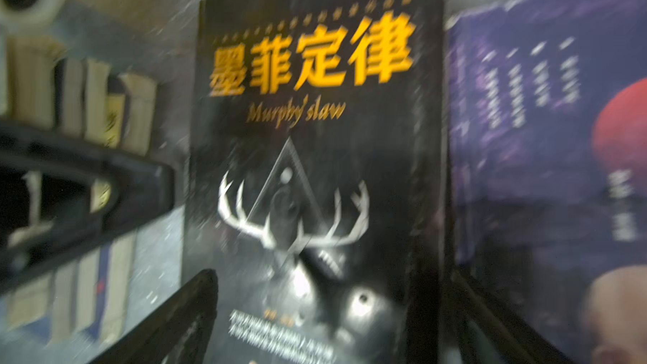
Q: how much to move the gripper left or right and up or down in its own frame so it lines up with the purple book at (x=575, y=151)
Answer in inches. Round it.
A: 4 inches to the right, 2 inches up
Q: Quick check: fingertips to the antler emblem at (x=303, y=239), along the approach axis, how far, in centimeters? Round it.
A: 3 centimeters
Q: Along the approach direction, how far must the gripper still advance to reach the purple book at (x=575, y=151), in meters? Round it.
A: 0.02 meters
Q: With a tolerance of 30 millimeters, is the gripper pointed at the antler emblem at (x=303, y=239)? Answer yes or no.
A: yes
